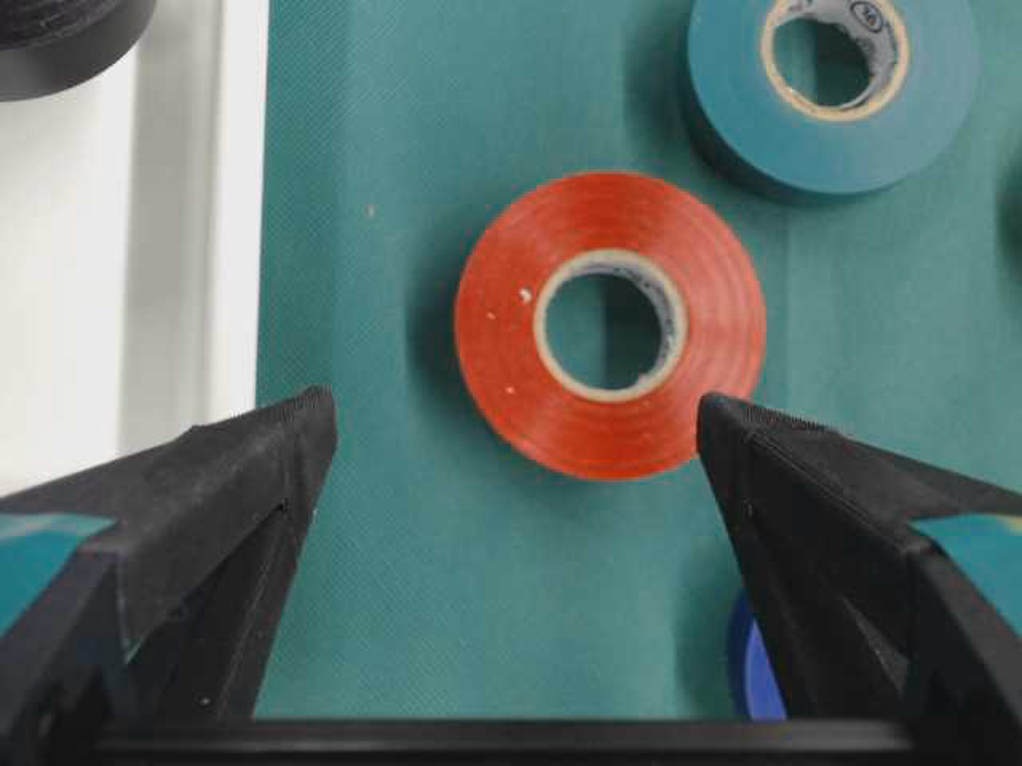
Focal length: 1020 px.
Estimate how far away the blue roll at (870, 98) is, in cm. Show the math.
True size: about 7.1 cm
Edge pixels: (690, 98), (971, 98)
Size in pixels = 971 - 690 = 281 px
Distance = focal length * true size / size in pixels = 1020 * 7.1 / 281 = 25.8 cm
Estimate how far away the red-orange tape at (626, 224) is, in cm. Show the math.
True size: about 7.3 cm
Edge pixels: (504, 436), (711, 212)
Size in pixels = sqrt((711 - 504)^2 + (436 - 212)^2) = 305 px
Distance = focal length * true size / size in pixels = 1020 * 7.3 / 305 = 24.4 cm
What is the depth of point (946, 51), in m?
0.253
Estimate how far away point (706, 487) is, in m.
0.258
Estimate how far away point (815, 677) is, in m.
0.124
